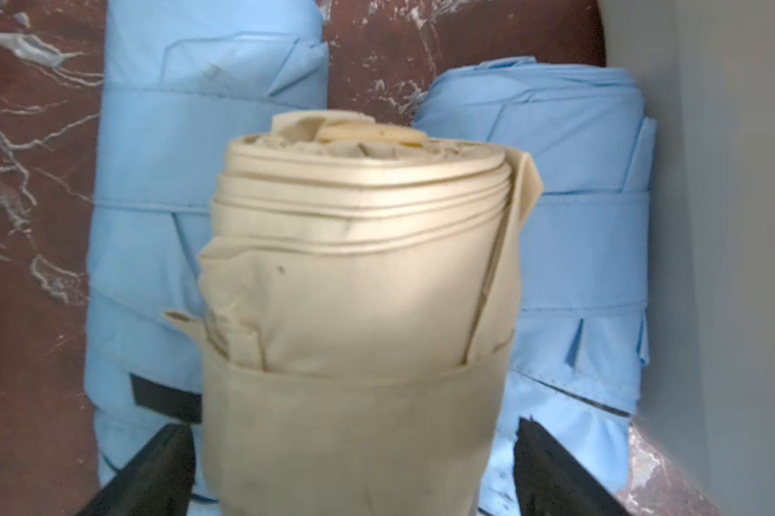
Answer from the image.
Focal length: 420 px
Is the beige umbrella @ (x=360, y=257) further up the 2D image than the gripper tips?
Yes

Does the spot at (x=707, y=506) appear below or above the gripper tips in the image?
Below

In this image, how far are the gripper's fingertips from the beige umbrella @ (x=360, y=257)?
Approx. 51 mm

